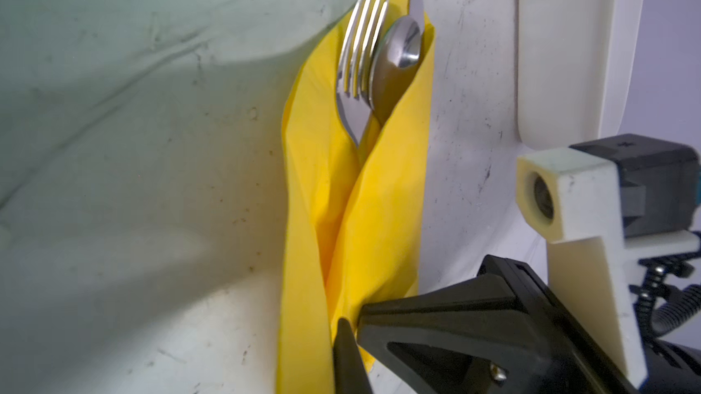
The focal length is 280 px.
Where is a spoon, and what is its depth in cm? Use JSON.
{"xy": [393, 70], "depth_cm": 13.8}
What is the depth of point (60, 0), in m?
0.07
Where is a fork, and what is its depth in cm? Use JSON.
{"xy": [368, 13], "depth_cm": 12.8}
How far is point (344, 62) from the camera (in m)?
0.13
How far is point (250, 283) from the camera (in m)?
0.12
